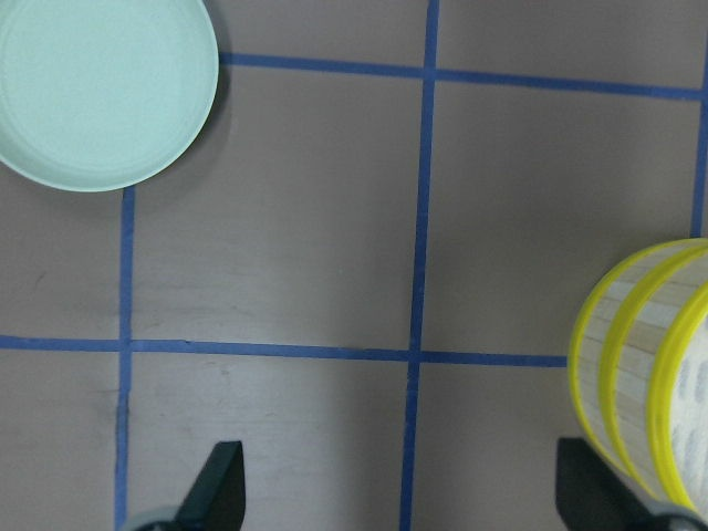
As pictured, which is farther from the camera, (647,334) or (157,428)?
(157,428)

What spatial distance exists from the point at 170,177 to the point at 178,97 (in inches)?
2.52

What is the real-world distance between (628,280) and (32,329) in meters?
0.482

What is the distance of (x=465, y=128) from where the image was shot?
1.414 ft

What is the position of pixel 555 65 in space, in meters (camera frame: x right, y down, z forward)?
(0.167, -0.169, 0.433)

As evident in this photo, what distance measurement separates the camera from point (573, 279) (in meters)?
0.442

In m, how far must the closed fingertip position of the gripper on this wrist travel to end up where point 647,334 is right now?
0.259

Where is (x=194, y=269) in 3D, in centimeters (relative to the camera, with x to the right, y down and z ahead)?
(-13.6, 0.4, 42.3)

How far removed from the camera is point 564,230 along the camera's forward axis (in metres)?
0.440

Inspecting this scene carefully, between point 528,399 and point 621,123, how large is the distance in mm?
252

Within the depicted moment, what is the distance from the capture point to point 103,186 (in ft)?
1.303

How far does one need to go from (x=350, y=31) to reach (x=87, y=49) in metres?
0.210

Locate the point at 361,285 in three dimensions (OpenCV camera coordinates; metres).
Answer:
(0.002, 0.018, 0.432)

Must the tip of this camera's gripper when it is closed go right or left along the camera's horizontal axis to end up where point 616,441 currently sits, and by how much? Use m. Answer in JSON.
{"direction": "right", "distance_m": 0.175}

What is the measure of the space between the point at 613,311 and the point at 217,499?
1.168ft

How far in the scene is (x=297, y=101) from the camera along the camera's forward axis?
0.421m

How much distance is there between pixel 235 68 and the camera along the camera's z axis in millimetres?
416

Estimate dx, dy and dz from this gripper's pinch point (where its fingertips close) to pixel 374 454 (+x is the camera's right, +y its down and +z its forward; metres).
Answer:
(0.002, 0.105, 0.280)

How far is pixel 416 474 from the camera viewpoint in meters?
0.444

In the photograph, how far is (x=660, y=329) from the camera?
335 millimetres

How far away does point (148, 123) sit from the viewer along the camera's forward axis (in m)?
0.411

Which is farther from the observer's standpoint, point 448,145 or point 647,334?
point 448,145

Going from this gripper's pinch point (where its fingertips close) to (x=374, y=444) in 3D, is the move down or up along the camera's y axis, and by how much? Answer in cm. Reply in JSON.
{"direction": "down", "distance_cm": 9.6}

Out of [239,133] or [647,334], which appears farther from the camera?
[239,133]

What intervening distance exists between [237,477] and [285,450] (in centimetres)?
31.4
